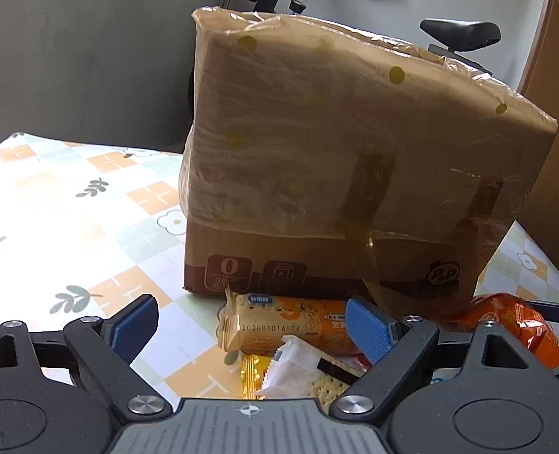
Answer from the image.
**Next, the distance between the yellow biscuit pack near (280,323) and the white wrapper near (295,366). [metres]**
0.044m

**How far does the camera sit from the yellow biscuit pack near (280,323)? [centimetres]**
26.8cm

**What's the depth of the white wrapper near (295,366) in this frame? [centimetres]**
23.0cm

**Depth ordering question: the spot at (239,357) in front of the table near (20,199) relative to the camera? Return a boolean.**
true

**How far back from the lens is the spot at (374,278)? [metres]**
0.251m

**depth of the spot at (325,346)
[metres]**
0.277m

